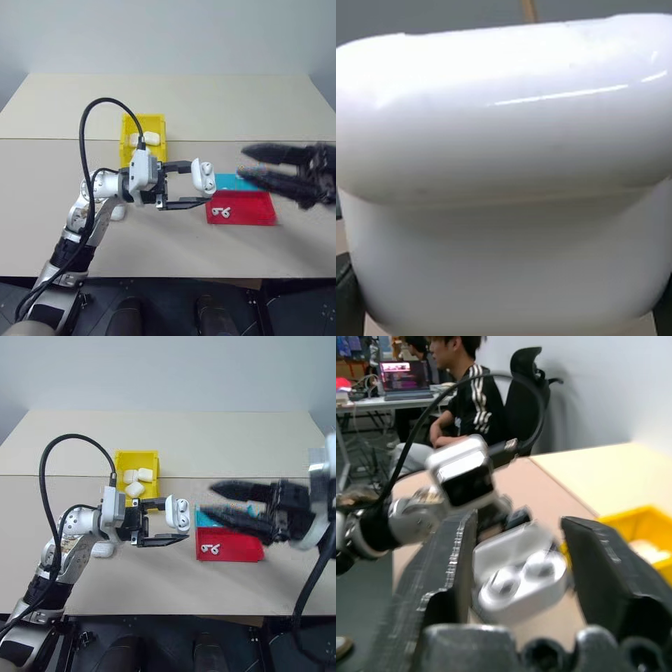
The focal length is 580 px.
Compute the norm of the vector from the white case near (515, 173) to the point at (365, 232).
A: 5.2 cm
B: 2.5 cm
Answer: B
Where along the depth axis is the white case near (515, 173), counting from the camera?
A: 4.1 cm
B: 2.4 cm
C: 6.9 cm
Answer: C
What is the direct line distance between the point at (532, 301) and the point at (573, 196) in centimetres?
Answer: 2.0 cm
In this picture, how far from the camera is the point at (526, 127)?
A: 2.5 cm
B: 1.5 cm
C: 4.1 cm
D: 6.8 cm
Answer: D
